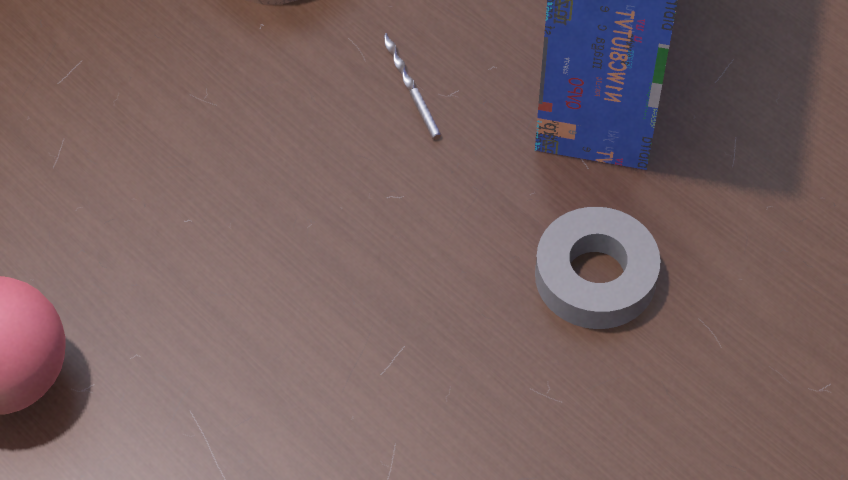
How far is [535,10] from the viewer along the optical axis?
1.050 meters

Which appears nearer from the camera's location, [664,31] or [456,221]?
[664,31]

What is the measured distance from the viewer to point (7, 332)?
85.2cm

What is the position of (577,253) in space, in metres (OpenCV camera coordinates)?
(0.086, 0.008, 0.951)

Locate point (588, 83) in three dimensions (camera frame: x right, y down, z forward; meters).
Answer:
(0.090, -0.086, 0.929)

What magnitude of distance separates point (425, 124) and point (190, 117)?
14.0 centimetres

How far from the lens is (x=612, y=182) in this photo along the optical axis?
981 mm

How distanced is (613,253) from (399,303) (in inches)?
4.86

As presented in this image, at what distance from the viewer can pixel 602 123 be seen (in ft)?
3.139

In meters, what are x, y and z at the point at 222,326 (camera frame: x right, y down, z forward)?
(-0.111, 0.047, 0.932)

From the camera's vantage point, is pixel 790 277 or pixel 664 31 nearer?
pixel 664 31

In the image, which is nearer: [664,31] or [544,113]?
[664,31]

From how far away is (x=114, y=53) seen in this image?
3.393 ft

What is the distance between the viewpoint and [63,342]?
0.884 m

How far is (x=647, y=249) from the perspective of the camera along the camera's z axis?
93.4cm

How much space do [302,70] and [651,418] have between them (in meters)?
0.304

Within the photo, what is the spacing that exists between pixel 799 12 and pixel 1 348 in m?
0.523

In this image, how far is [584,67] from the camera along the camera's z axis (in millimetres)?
918

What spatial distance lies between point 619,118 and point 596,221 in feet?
0.195

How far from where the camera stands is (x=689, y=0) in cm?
105.4

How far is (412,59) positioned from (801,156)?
239mm
